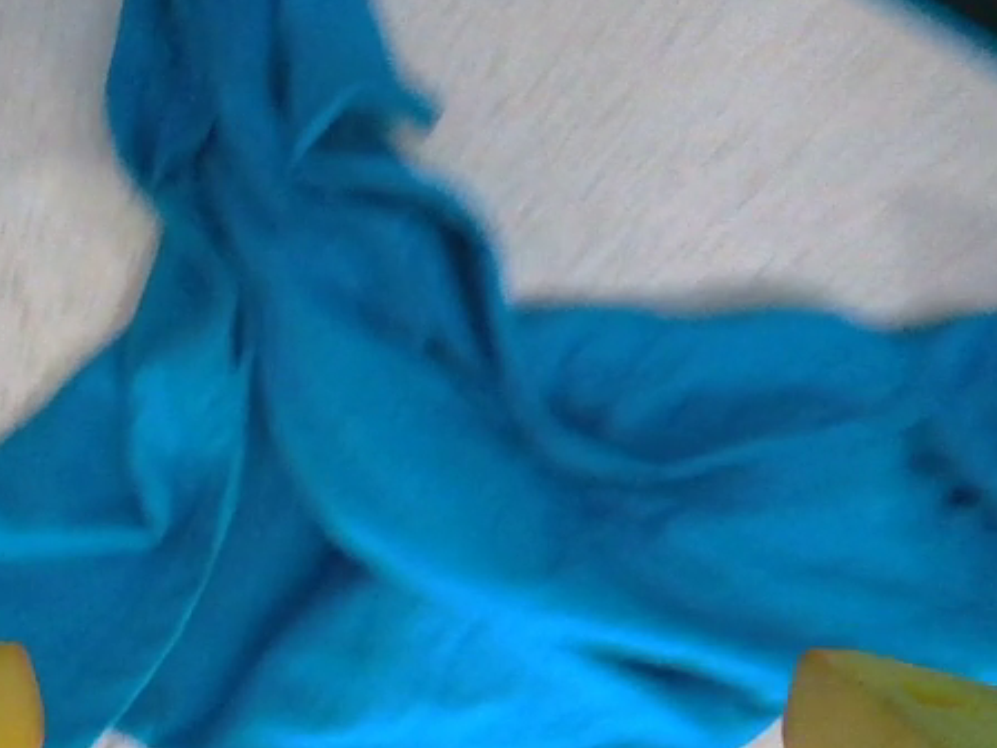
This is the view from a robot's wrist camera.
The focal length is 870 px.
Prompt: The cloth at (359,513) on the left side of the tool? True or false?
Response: true

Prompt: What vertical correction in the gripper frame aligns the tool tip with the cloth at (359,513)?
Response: 7.7 cm down

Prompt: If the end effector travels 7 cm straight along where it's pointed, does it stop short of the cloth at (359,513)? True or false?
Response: true

